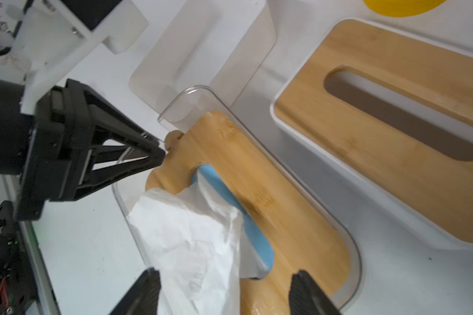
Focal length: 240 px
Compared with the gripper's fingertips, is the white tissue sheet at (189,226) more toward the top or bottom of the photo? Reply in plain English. The white tissue sheet at (189,226) is closer to the top edge than the gripper's fingertips.
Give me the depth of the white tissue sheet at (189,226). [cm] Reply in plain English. The distance between the lens and the white tissue sheet at (189,226) is 17.3 centimetres.
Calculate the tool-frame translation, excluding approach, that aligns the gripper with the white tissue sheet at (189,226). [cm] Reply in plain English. To center the white tissue sheet at (189,226) on the tool axis, the gripper moves 2.2 centimetres left and 3.7 centimetres down.
